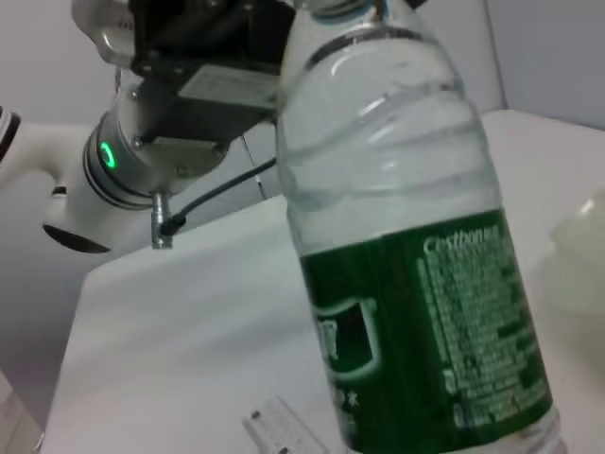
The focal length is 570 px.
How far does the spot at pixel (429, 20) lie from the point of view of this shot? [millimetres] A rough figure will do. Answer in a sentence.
I'd say 749 millimeters.
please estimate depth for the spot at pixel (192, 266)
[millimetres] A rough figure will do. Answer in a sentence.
The camera is 639 millimeters from the spot at pixel (192, 266).
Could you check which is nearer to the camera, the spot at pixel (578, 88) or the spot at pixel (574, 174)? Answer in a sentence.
The spot at pixel (574, 174) is the nearer one.
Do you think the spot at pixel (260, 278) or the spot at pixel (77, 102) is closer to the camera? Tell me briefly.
Should be the spot at pixel (260, 278).
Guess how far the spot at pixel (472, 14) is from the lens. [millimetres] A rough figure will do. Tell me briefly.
Looks like 757 millimeters.
